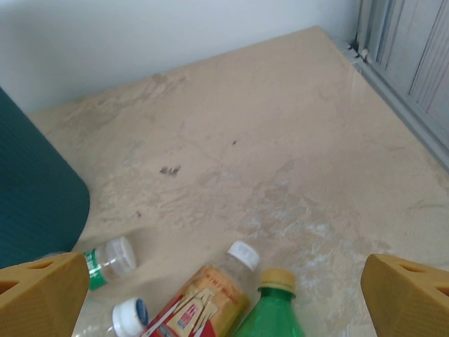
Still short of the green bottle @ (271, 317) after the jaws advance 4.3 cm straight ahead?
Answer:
Yep
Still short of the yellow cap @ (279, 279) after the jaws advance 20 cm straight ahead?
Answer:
Nope
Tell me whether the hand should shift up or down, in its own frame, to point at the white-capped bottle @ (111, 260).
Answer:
Down
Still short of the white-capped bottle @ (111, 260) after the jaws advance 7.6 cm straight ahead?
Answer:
Yep
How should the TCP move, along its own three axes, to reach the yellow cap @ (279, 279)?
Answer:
Right 0.05 m, down 0.12 m, forward 0.10 m
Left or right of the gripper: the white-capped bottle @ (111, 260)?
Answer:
Left
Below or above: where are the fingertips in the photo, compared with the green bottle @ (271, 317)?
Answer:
Above
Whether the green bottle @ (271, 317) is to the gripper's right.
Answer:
Yep
